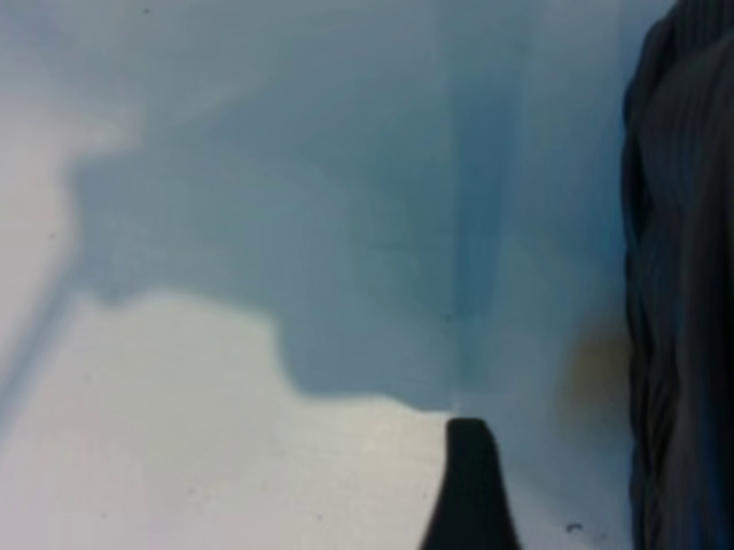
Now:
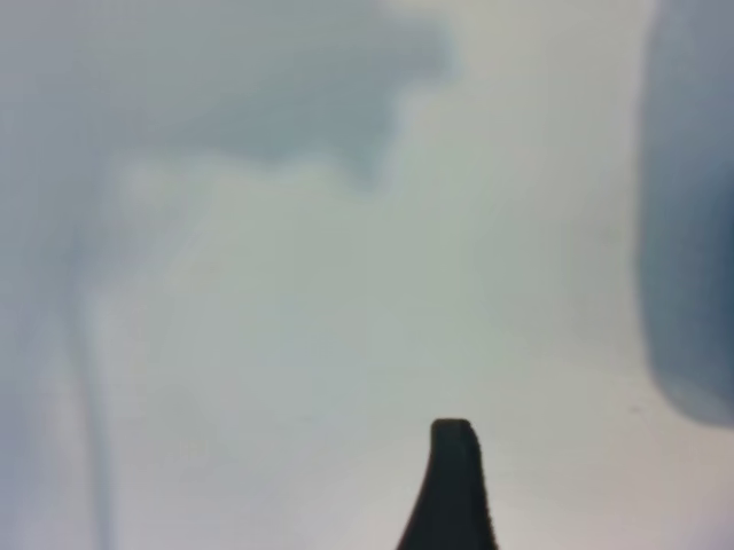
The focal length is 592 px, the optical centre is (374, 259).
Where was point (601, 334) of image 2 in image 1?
out of view
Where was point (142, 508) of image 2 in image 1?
out of view
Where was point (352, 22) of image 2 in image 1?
out of view
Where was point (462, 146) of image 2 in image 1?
out of view
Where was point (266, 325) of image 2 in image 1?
out of view
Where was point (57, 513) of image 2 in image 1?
out of view
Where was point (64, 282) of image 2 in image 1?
out of view
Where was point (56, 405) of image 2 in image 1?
out of view
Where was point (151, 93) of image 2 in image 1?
out of view
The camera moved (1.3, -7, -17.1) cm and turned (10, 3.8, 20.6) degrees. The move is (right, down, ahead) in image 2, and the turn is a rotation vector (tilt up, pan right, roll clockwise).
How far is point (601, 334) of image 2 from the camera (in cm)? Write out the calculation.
In image 1: out of view, so can't triangulate
Depth by eye ≈ 31.7 cm
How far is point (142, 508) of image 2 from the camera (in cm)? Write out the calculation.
In image 1: out of view, so can't triangulate
Depth by eye ≈ 29.3 cm
